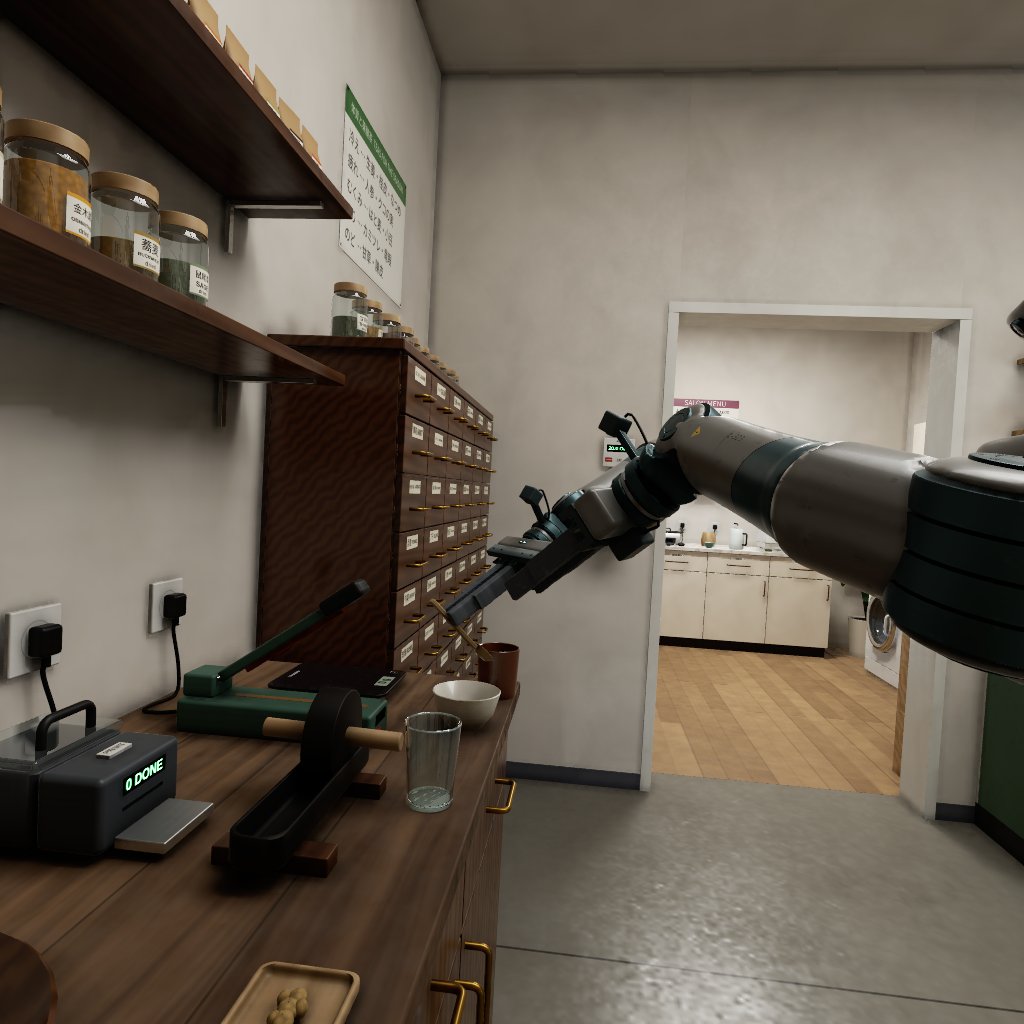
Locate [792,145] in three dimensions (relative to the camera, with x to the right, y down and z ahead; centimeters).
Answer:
(113.5, -148.3, 273.3)

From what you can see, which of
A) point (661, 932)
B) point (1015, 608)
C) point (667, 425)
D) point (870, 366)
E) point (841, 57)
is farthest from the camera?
point (870, 366)

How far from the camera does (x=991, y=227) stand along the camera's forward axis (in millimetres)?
2661

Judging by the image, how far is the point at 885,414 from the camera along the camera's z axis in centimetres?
596.7

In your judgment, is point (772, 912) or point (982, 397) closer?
point (772, 912)

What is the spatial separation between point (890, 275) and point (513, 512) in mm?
1794

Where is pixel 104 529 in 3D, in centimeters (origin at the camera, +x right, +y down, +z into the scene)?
(-60.8, 2.6, 100.7)

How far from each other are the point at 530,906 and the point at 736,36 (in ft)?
10.226

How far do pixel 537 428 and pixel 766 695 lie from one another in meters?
2.659

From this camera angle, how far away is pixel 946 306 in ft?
8.814

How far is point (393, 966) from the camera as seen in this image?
1.782ft

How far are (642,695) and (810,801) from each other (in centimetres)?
83.3

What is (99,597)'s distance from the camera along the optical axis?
1.005 meters

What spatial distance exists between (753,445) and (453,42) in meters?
2.844

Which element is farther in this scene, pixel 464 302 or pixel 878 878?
pixel 464 302

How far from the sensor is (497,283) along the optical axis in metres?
2.875

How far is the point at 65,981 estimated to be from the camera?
0.509m

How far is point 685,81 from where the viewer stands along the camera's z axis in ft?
9.093

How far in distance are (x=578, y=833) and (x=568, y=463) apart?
4.710 feet

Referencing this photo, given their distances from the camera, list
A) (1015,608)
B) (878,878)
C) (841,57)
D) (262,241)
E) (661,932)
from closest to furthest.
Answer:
(1015,608), (262,241), (661,932), (878,878), (841,57)

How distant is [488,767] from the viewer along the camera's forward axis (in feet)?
3.093

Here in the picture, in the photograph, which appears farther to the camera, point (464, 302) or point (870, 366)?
point (870, 366)

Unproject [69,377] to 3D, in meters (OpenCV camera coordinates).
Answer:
(-0.605, -0.184, 0.923)
